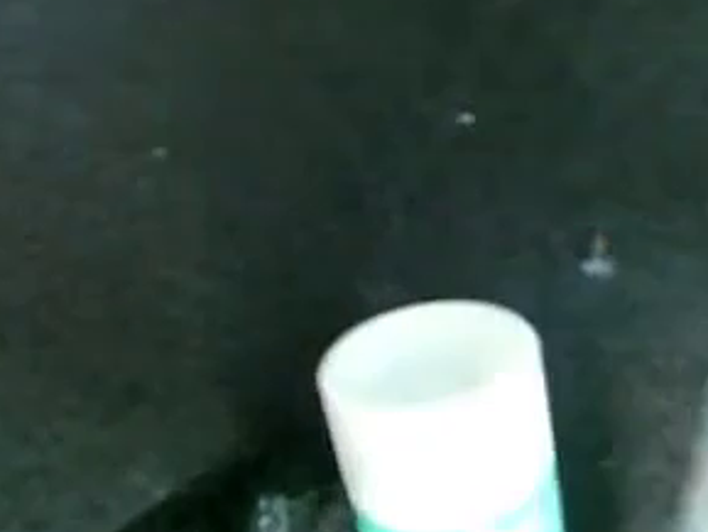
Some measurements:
The estimated depth of the point at (11, 334) from the camera is 4.5 in.
The estimated depth of the point at (684, 403) from the camera is 4.3 in.
The distance from the point at (684, 403) to the point at (547, 454) is 0.8 in.
Along the camera's viewing axis, the point at (23, 84) is 4.0 in out.
The point at (317, 474) has a depth from the camera of 4.6 in.
The image puts the point at (547, 454) at a depth of 3.8 in.
